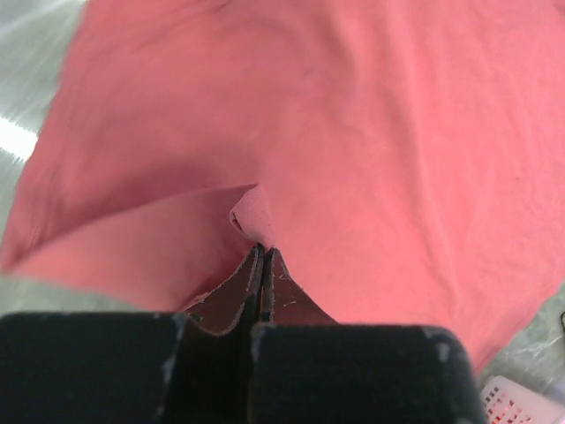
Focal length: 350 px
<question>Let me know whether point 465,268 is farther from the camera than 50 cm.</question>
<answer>No.</answer>
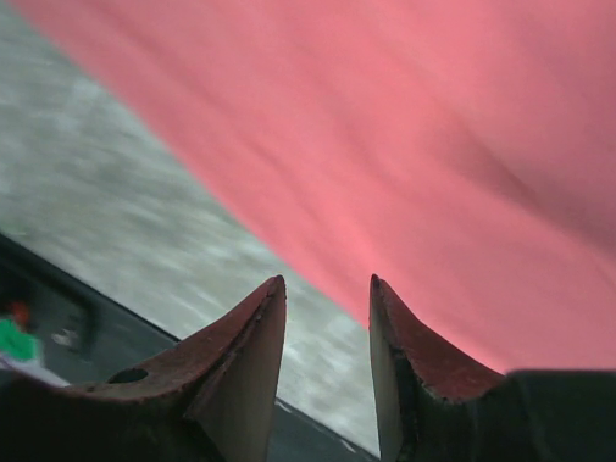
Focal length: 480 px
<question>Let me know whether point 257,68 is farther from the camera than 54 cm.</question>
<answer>No.</answer>
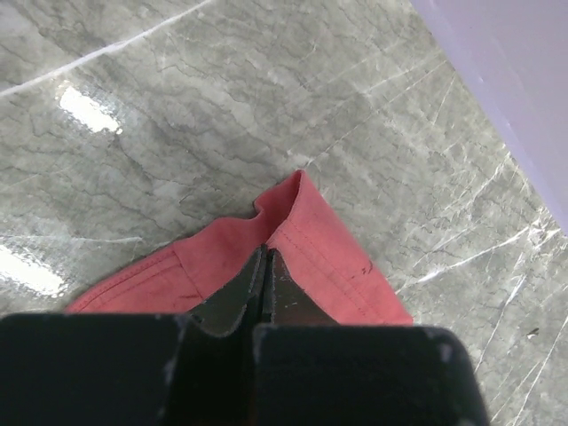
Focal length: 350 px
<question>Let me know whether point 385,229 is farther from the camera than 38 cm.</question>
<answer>No.</answer>
